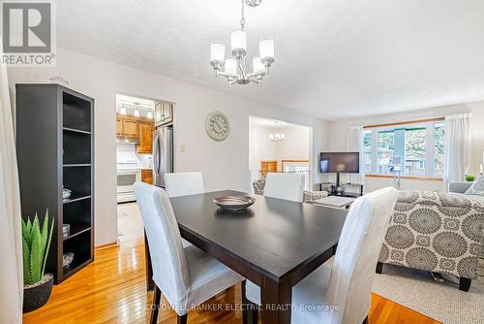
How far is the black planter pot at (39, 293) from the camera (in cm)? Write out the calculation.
Edges: (52, 274), (23, 313)
Actual size ≈ 35.7 cm
Size in pixels = √((52 - 23)² + (313 - 274)²) = 49 px
Focal length ≈ 200 px
Distance = focal length × actual size / size in pixels = 200 × 35.7 / 49 = 145.7 cm
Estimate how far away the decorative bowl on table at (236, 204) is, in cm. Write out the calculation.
Edges: (213, 202), (254, 201)
Actual size ≈ 33.1 cm
Size in pixels = √((254 - 213)² + (202 - 201)²) = 41 px
Distance = focal length × actual size / size in pixels = 200 × 33.1 / 41 = 161.5 cm
